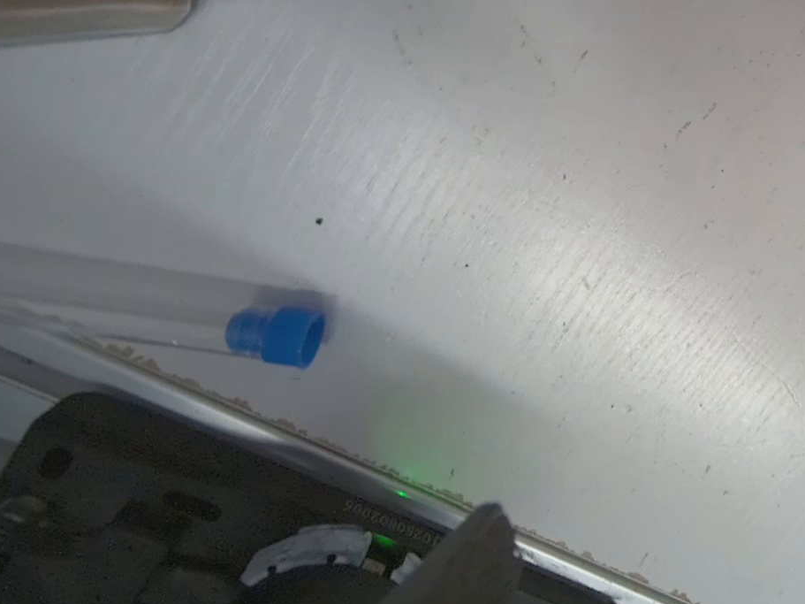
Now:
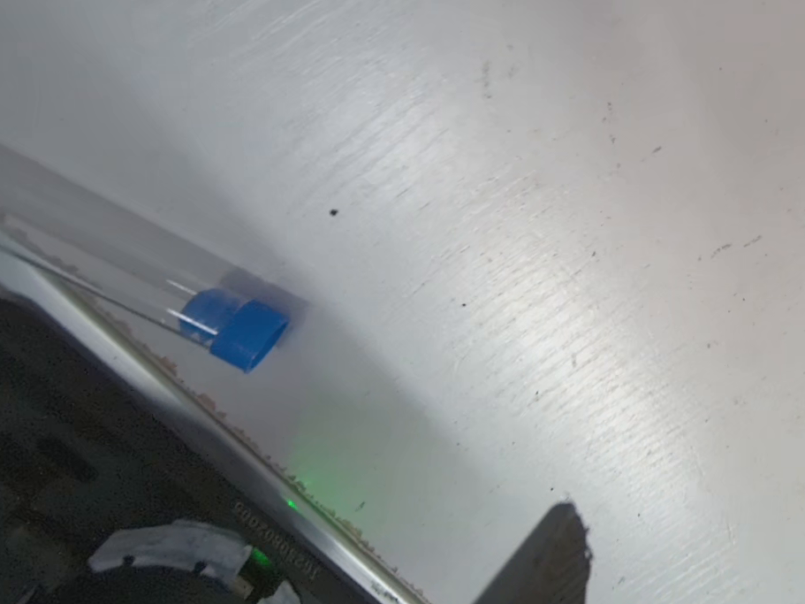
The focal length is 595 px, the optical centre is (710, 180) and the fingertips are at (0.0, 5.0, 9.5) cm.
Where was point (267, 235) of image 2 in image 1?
[273, 259]
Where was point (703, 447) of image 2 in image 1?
[737, 324]
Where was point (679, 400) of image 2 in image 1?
[698, 287]
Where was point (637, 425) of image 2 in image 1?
[667, 324]
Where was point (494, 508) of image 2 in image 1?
[567, 439]
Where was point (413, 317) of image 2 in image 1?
[428, 291]
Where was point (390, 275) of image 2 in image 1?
[391, 259]
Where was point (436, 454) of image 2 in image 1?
[498, 407]
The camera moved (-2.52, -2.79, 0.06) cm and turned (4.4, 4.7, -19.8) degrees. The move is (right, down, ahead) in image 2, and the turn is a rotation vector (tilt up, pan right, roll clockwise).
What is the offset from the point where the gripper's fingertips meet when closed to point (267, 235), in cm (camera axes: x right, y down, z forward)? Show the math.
Same point in image 1: (273, 259)
Lens distortion: small
Corrected for the turn = (273, 259) rotated by (-4.4, -4.7, 19.8) degrees = (183, 139)
Disparity in y = 139 - 235 = -96 px
Pixels from centre = 139 - 180 = -41 px
Depth = (focal length × move down - pixels from centre × move ahead) / disparity = (595 × (-2.79) - (-41) × 0.06) / (-96) = (-1660.05 - (-2.46)) / (-96) = -1657.59 / (-96) = 17.3 cm
Right of the camera ≈ -13.0 cm
Down from the camera ≈ 1.5 cm
Offset = (right, down, depth) - fingertips = (-13.0, 1.5, 17.3) - (0.0, 5.0, 9.5) = (-13.0, -3.5, 7.8) cm
Would the fingertips close on that exact spot? no
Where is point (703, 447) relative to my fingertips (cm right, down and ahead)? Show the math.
Same point in image 1: (737, 324)
Lens distortion: small, but non-square pixels can throw off triangulation
Depth by eye ≈ 22.0 cm
Right of the camera ≈ -0.3 cm
Down from the camera ≈ 9.2 cm
Offset = (right, down, depth) - fingertips = (-0.3, 9.2, 22.0) - (0.0, 5.0, 9.5) = (-0.3, 4.2, 12.5) cm
Would the fingertips close on that exact spot? no
